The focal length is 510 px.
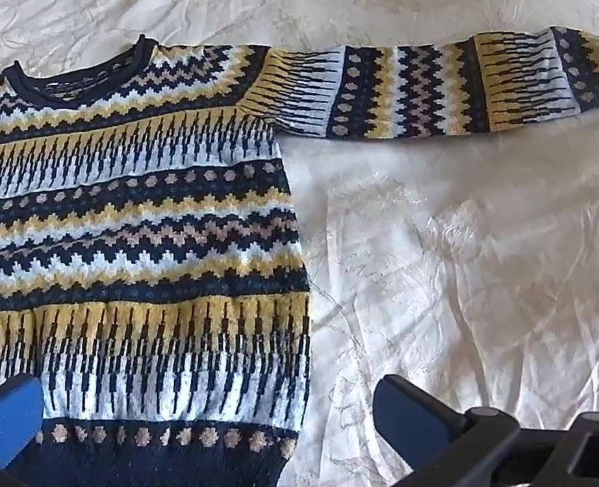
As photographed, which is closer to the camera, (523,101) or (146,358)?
(146,358)

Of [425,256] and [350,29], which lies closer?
[425,256]

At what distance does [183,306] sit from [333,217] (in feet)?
0.43

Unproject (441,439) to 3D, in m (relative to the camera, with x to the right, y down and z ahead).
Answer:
(0.031, 0.040, 0.097)

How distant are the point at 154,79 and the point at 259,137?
152 mm

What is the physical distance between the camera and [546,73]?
0.41m

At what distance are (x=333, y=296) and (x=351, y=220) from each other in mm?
64

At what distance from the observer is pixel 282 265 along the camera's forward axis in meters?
0.35

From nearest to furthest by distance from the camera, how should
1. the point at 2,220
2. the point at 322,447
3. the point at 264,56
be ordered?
the point at 322,447 < the point at 2,220 < the point at 264,56

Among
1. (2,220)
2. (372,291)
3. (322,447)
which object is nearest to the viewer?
(322,447)

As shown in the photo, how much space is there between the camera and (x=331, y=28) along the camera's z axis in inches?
21.52

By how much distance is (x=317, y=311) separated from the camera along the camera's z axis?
338 millimetres

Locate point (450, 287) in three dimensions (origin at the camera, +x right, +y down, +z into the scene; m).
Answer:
(0.107, 0.030, 0.348)

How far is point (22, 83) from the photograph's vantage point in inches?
20.05

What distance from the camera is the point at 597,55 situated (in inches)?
15.93

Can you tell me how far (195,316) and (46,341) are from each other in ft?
0.34

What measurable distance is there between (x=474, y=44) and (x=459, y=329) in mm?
288

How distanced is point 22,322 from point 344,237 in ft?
0.80

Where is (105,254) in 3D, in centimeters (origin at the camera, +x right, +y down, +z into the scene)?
(-14.3, 0.8, 35.7)

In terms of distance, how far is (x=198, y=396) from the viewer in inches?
11.87

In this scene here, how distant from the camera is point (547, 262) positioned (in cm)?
32.8

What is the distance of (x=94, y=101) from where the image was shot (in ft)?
1.61
